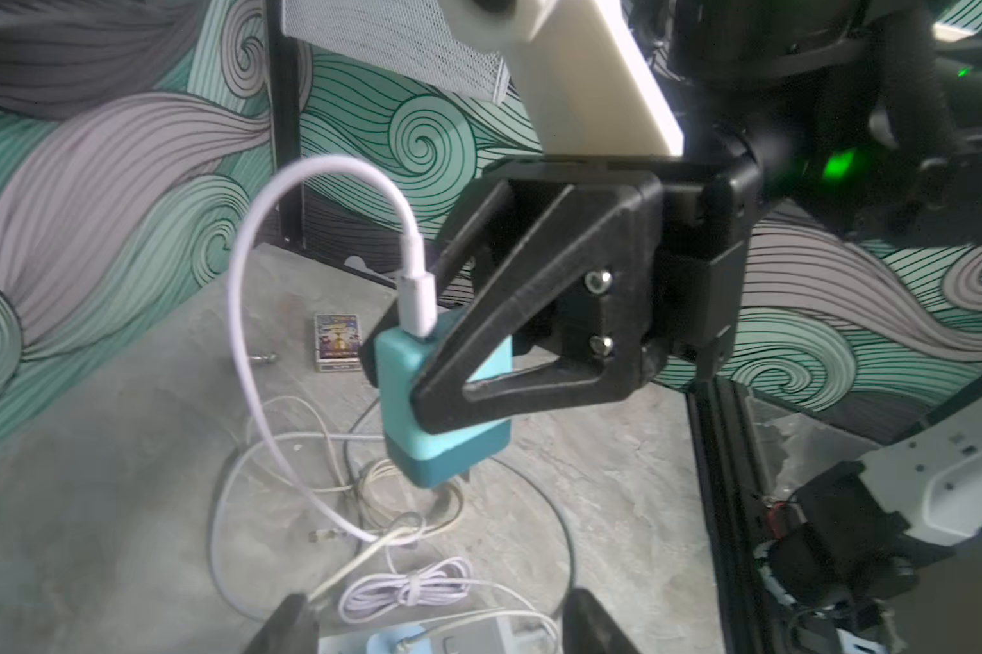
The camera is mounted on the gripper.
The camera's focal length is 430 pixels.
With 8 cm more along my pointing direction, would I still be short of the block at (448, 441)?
No
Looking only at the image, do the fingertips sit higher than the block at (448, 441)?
No
